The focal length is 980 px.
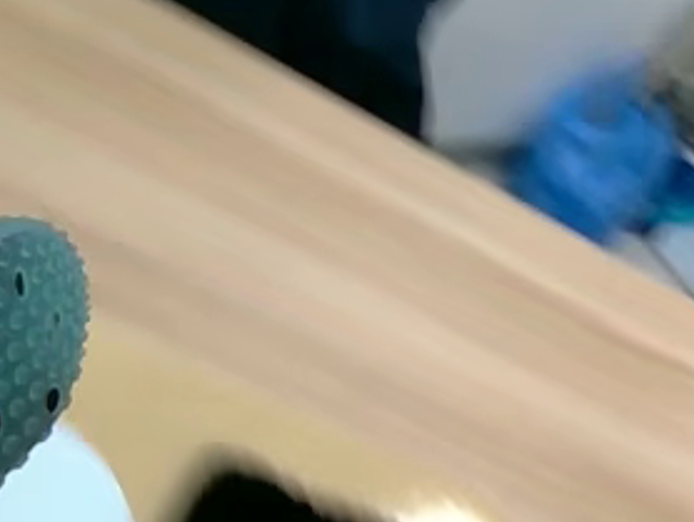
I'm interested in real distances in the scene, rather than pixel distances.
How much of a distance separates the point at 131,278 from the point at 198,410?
17.6 centimetres

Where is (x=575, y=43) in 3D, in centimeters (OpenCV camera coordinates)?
(44.6, -42.7, 186.3)

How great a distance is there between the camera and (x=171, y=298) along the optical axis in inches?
17.62

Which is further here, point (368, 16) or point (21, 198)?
point (368, 16)

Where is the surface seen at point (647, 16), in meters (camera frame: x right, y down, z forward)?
(0.608, -0.500, 1.905)

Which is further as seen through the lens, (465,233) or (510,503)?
(465,233)

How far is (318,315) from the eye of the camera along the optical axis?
47.8 cm

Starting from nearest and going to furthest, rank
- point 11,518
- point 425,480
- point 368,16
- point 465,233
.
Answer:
point 11,518
point 425,480
point 465,233
point 368,16

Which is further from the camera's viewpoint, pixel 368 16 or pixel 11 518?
pixel 368 16

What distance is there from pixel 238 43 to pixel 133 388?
423 millimetres

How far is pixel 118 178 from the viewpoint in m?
0.484

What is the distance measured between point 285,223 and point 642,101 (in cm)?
160.4

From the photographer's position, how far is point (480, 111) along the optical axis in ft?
6.196

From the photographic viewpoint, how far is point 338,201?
0.545 metres

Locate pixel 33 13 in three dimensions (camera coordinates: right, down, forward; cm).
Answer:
(-16.0, -12.9, 54.2)

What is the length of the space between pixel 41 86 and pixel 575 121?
1.592 metres

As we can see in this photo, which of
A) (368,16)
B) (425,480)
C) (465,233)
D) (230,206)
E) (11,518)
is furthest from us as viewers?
(368,16)

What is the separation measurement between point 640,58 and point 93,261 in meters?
1.780

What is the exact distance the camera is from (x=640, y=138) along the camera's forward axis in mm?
1889

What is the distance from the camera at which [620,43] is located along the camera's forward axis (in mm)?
1935

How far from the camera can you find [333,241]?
52.1cm

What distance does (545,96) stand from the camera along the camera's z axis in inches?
76.95

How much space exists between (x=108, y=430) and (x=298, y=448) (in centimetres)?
5.2
